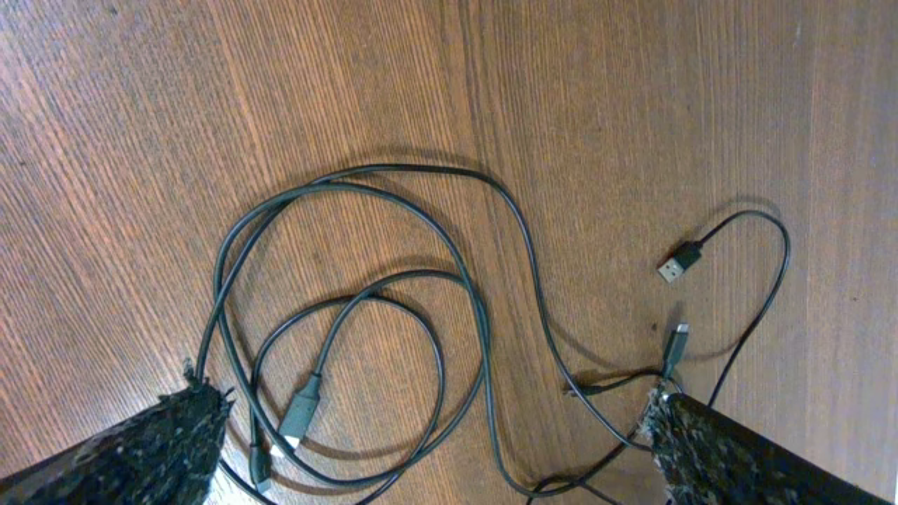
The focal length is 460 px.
Q1. In the approach direction, what's the distance between the fingertips and the USB plug at x=679, y=263? Don't use digits.
A1. twenty-one centimetres

Q2. to reach the grey plug at x=303, y=407 do the jaws go right? Answer yes or no.
A2. no

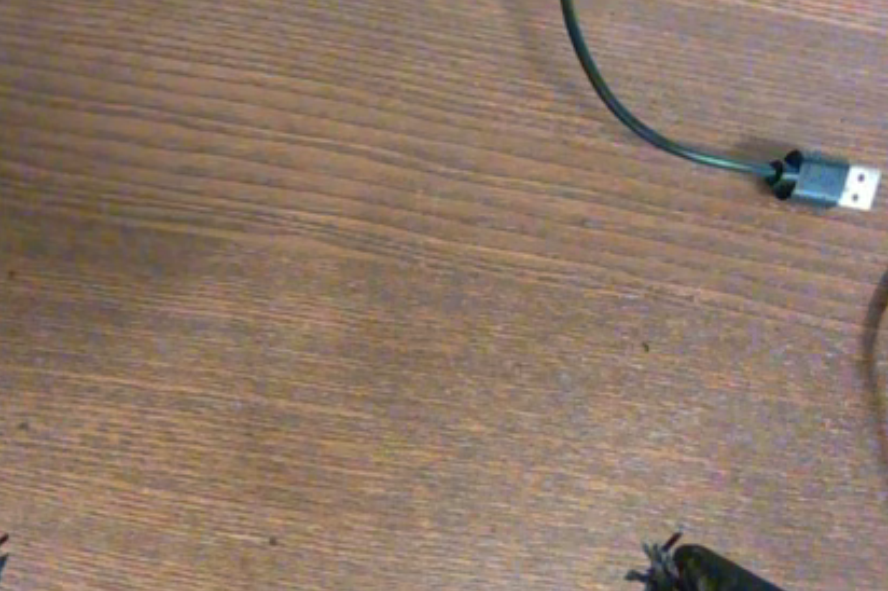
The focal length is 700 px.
Q3. In the approach direction, what's the distance between the fingertips and the plug at x=833, y=184? Don't use digits.
A3. fourteen centimetres

Q4. to reach the plug at x=833, y=184 do the jaws go right? Answer yes or no.
A4. yes

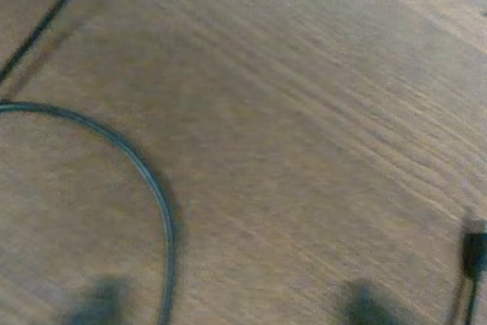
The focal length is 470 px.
Q5. In the approach direction, what's the distance between the fingertips and the plug at x=476, y=248? Don't use digits.
A5. ten centimetres

Q6. to reach the plug at x=476, y=248 do the jaws go right? Answer yes or no.
A6. yes

